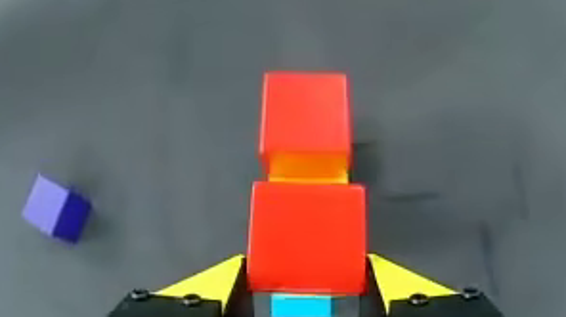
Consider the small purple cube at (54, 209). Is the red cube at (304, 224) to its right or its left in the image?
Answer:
right
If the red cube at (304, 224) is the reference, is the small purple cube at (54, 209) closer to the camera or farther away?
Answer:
farther
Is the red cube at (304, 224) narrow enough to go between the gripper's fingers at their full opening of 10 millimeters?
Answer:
no
